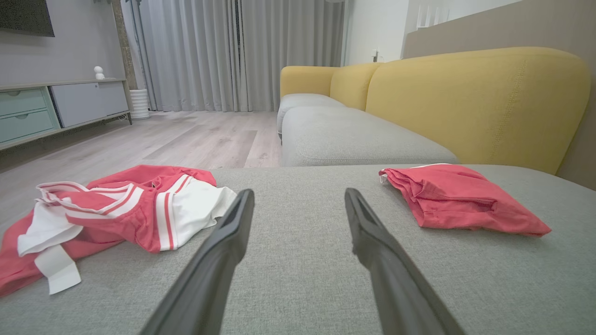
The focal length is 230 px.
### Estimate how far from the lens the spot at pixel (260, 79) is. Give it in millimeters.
3552 millimeters

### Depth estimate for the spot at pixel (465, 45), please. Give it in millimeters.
1154 millimeters

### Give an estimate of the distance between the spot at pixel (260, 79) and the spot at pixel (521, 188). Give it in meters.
3.644 meters

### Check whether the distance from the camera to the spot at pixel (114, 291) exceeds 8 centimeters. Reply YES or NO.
YES

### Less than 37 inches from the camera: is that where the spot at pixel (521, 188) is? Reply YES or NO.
YES

